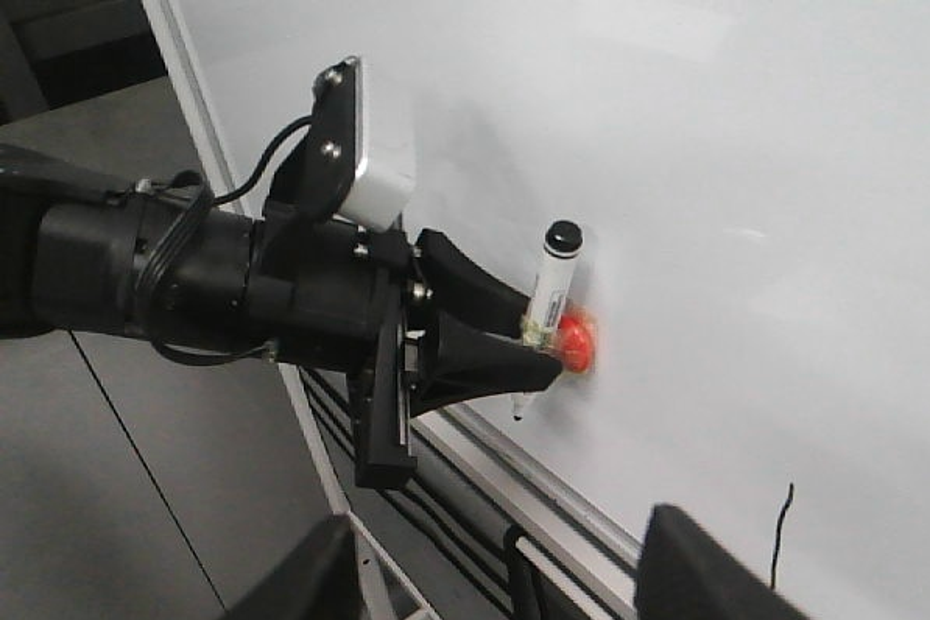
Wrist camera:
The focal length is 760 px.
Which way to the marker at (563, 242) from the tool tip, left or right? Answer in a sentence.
Relative to the end effector, the marker at (563, 242) falls on the right.
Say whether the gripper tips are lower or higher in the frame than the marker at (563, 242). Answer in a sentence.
In the frame, the gripper tips appear lower than the marker at (563, 242).
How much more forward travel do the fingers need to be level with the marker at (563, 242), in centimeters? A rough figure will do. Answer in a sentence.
The marker at (563, 242) lies ahead of the gripper tips, along the gripper axis, by 19 centimeters.
